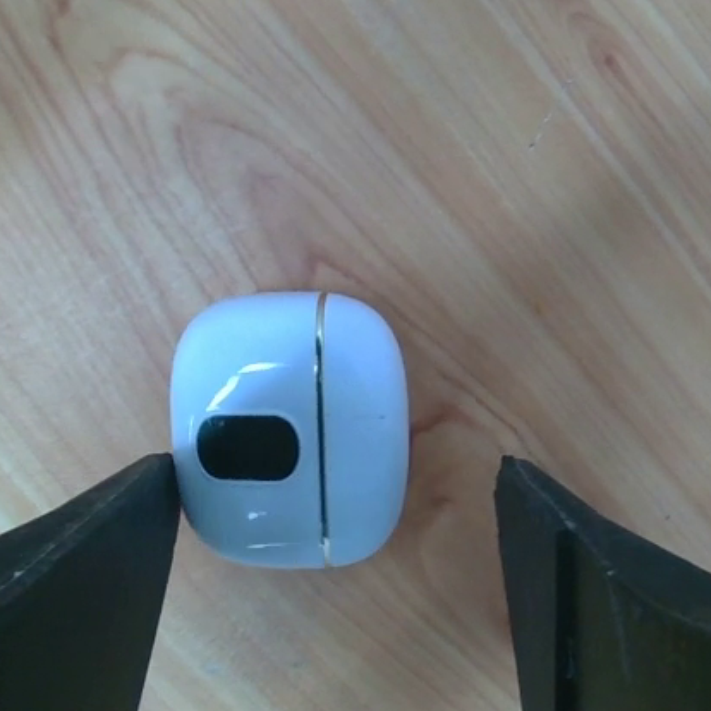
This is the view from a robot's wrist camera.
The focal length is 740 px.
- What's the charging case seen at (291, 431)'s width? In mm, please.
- ~43 millimetres
